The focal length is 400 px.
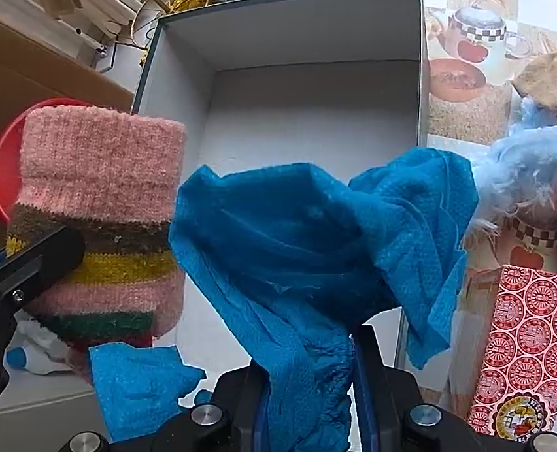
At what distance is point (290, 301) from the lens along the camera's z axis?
0.327ft

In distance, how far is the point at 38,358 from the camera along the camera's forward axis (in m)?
0.948

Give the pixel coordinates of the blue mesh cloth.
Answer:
(314, 245)

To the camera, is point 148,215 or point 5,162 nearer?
point 148,215

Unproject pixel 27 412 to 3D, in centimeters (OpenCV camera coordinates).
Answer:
(-62.1, 44.0, 76.3)

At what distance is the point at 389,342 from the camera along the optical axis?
0.277m

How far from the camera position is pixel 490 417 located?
122 mm

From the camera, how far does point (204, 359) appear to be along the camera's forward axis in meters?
0.331

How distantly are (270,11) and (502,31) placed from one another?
19.5cm

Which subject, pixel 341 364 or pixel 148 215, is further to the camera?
pixel 148 215

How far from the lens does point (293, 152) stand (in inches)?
12.89

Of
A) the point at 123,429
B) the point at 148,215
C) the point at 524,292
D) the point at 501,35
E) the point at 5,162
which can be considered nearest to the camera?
the point at 123,429

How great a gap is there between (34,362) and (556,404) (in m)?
1.195

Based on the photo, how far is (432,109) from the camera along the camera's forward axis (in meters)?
0.292

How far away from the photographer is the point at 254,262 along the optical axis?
9.9cm

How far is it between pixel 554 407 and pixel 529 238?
0.563ft

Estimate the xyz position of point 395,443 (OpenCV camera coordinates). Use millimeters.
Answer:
(22, 43, 69)

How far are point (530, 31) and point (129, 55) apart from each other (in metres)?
1.269
